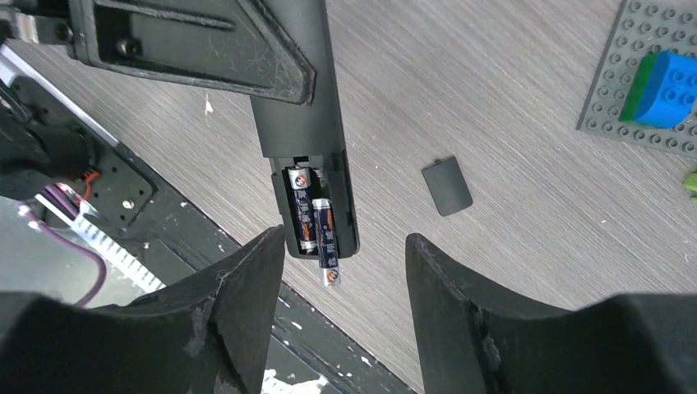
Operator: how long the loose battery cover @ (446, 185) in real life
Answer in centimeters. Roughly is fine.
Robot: Maybe 6 centimeters.
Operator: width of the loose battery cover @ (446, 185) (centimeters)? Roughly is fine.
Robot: 4 centimeters or so.
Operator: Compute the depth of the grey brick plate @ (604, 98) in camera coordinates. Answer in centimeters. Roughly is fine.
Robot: Roughly 35 centimeters.
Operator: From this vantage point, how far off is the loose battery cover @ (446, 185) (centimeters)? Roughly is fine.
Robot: The camera is 38 centimeters from the loose battery cover @ (446, 185).
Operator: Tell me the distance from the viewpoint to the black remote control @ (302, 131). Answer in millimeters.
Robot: I'd estimate 153 millimeters.
